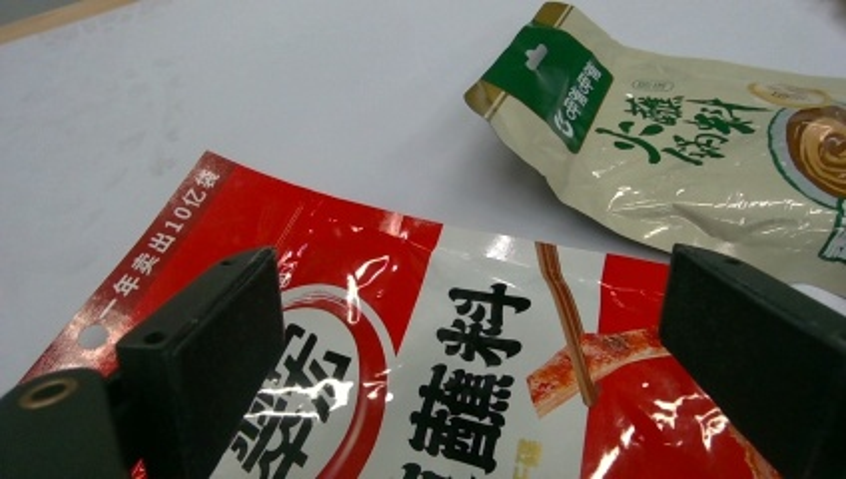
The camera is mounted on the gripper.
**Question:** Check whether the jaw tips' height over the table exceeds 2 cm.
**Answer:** Yes.

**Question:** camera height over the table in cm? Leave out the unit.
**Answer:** 14.0

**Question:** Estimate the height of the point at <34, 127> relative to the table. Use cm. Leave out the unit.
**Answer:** 0.0

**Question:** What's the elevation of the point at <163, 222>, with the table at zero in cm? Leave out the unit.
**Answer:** 1.9

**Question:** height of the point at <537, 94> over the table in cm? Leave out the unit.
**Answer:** 2.3

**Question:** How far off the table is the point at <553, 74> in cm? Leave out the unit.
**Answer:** 1.9

